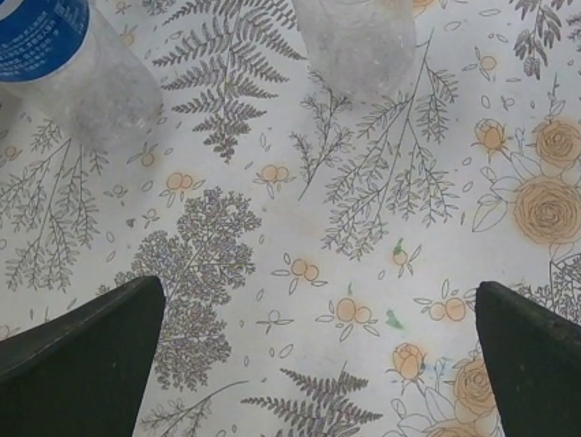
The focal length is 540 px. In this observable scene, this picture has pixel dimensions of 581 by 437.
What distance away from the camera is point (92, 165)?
0.351m

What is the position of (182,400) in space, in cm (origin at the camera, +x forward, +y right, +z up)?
(30.7, -6.2, -10.4)

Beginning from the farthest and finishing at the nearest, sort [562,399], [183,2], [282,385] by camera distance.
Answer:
[183,2]
[282,385]
[562,399]

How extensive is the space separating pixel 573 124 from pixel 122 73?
261 mm

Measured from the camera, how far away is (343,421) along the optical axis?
289 millimetres

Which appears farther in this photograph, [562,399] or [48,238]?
[48,238]

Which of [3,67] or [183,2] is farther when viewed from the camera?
[183,2]

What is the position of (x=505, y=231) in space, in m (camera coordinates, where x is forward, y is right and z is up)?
(0.297, 0.122, -0.007)

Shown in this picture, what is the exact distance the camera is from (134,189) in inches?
13.47

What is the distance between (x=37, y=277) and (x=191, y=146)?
12.5 centimetres

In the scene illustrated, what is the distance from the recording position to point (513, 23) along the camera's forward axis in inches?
12.79

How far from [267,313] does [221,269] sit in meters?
0.038

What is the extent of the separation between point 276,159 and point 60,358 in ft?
0.806

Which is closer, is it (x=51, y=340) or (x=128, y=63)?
(x=51, y=340)

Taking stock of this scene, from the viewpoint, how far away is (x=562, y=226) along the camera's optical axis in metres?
0.293

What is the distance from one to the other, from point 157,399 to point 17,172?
176mm

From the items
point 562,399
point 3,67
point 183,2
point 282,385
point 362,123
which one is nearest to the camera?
point 562,399

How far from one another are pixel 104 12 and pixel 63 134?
0.090 m

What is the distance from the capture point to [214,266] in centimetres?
32.2

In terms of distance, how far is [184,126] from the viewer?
1.136 ft

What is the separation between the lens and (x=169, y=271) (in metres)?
0.326

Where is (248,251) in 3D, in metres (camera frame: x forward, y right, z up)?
(0.320, -0.024, -0.020)

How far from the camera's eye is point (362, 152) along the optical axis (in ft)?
1.058
